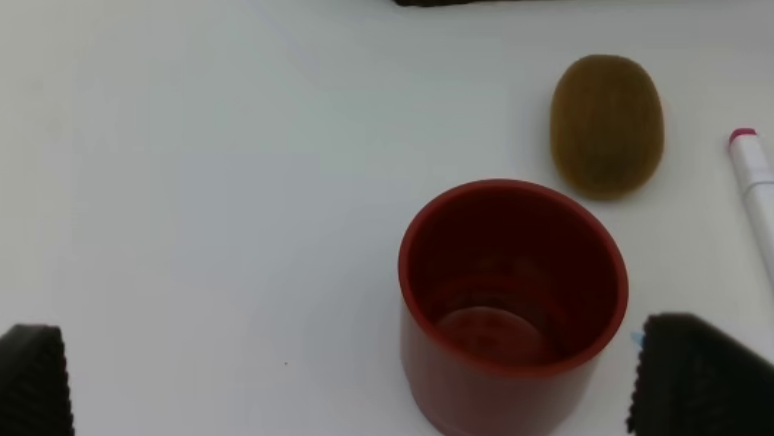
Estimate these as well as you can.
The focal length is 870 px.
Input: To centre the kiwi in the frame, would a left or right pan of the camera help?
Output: Right
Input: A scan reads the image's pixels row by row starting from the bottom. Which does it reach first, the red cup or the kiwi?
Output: The red cup
